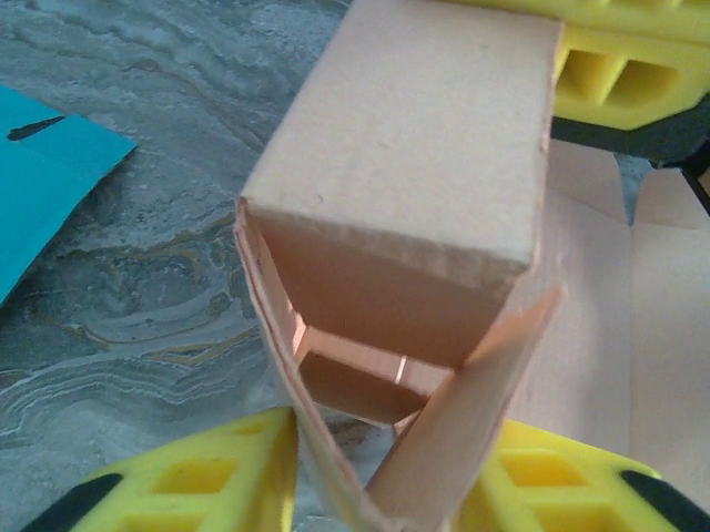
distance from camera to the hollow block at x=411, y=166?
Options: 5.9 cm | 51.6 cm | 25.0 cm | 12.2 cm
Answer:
5.9 cm
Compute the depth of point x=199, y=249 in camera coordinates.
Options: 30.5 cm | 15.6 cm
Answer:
15.6 cm
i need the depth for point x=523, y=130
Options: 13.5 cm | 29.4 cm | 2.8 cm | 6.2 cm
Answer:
6.2 cm
